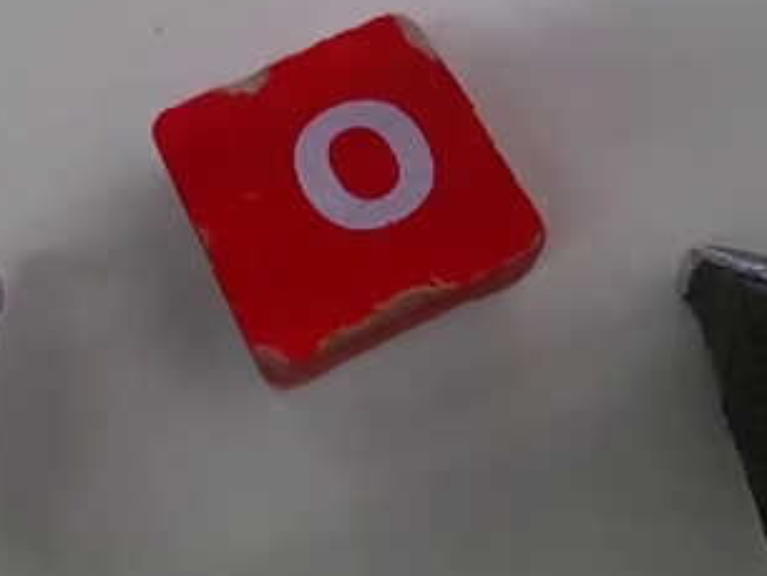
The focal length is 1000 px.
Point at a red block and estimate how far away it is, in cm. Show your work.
Pixel: (348, 194)
Opposite edges: (212, 257), (483, 130)
Apparent size = sqrt((483 - 212)**2 + (257 - 130)**2) = 299 px
Real size ~ 3.1 cm
Distance from the camera = focal length * real size / apparent size = 1000 * 3.1 / 299 = 10.4 cm
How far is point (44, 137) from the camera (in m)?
0.12
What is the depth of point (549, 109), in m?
0.11
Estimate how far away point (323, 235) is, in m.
0.10
